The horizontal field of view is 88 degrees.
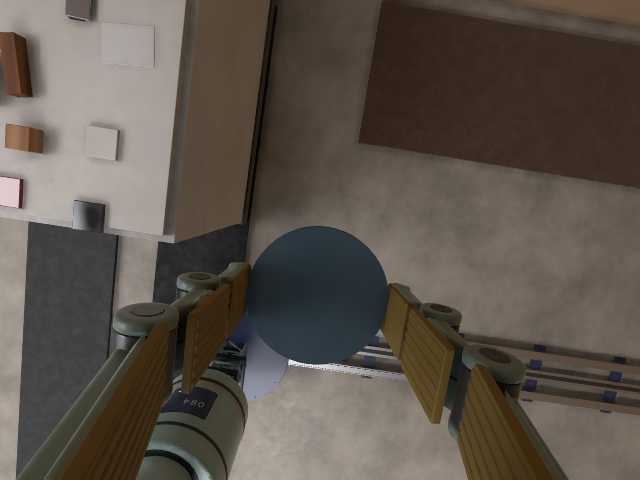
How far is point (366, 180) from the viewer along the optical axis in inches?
66.39

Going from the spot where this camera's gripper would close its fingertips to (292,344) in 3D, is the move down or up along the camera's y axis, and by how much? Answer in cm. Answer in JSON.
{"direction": "down", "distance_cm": 2.7}

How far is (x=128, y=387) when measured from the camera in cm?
7.8

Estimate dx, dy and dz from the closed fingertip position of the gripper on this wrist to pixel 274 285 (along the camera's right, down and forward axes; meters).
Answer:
(-0.027, -0.012, 0.014)

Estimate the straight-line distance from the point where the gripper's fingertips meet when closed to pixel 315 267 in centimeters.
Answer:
2.6

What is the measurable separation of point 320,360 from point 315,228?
0.086 meters

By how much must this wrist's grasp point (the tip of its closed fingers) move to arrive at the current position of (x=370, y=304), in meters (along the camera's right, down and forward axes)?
(0.034, 0.000, 0.016)

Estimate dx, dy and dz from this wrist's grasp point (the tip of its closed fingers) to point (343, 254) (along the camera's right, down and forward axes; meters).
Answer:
(0.016, -0.032, 0.011)

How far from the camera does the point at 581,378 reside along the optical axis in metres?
1.797

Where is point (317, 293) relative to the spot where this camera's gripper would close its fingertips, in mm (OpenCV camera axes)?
(0, -7, 15)

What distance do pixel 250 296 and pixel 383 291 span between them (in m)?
0.084

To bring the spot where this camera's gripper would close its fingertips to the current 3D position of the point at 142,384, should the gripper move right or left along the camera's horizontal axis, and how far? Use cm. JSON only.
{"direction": "left", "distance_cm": 4.3}

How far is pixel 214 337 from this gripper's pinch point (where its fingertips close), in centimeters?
6.5

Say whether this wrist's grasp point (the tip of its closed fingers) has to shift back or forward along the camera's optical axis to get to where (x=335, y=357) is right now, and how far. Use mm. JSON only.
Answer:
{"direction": "forward", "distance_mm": 21}

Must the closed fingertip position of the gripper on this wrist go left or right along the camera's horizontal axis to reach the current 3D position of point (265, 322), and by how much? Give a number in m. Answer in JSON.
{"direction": "left", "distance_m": 0.033}

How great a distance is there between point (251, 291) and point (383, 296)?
83mm

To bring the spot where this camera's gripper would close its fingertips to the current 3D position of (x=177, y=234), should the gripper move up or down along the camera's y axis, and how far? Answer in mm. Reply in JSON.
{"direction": "up", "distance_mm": 55}

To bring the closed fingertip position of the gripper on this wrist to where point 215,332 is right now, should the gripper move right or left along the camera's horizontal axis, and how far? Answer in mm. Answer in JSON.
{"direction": "left", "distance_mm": 45}

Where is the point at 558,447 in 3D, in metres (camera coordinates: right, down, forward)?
(1.340, 1.165, 1.876)

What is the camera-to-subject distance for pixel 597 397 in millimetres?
1840
